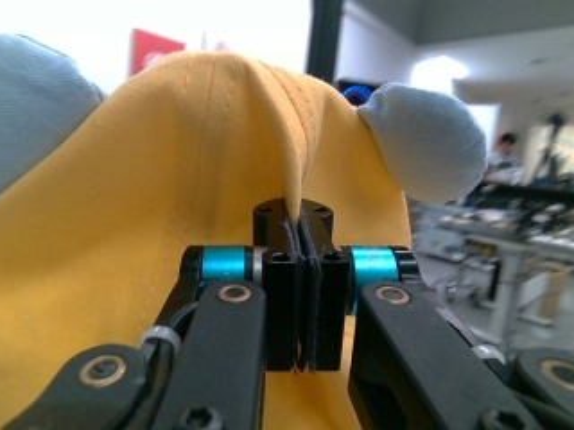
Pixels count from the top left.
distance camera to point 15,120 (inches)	4.5
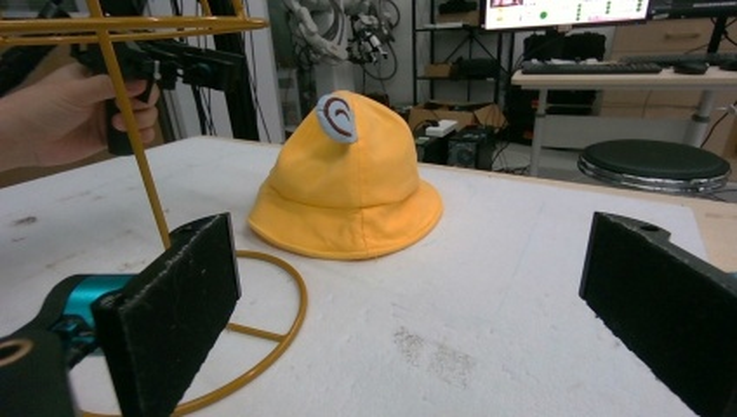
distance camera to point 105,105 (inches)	12.3
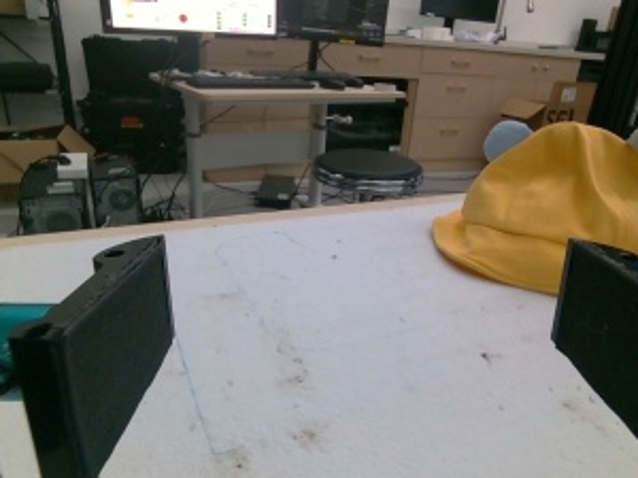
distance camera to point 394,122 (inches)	113.8
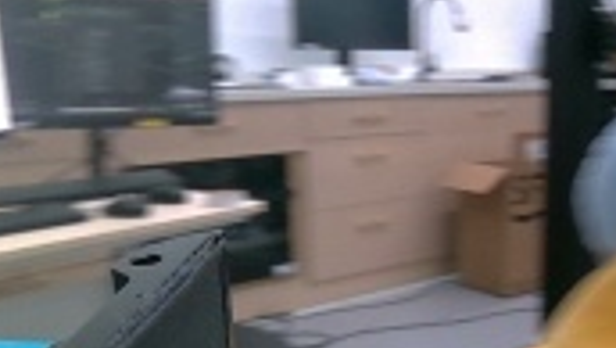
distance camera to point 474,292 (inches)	122.0
